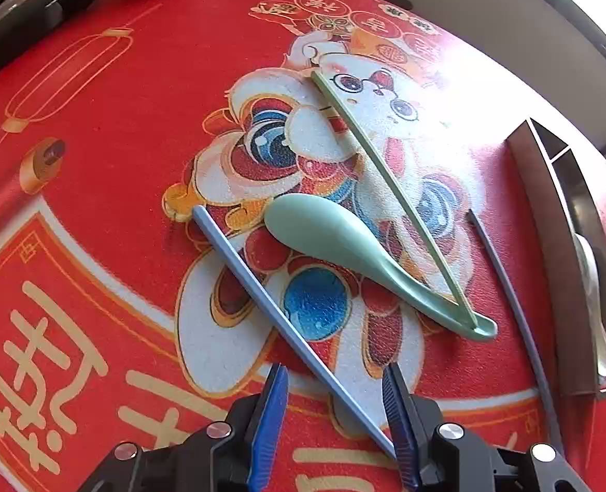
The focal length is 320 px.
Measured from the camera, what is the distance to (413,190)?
0.679 ft

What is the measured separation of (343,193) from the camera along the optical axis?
0.627 feet

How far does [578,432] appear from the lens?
0.154m

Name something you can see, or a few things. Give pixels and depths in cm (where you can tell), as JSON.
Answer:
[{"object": "pale spoon", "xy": [594, 302]}, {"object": "steel tray", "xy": [569, 276], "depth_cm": 18.3}]

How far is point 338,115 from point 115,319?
0.196 meters

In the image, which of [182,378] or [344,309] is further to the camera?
[344,309]

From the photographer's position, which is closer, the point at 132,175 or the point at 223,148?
the point at 132,175

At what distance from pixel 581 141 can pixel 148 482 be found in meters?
0.698

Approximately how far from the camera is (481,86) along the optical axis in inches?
12.93

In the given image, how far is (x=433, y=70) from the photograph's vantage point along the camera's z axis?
306 mm

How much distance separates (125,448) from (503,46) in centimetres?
137.7

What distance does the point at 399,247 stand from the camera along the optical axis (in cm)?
18.4

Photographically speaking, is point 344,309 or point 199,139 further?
point 199,139

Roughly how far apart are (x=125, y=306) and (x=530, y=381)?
253 millimetres

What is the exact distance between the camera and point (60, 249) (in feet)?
0.453

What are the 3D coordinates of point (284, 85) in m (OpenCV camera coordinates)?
(-0.016, -0.125, 0.226)

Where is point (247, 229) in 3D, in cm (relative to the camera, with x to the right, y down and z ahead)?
(-2.9, -0.9, 16.7)

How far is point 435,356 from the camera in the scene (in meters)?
0.159
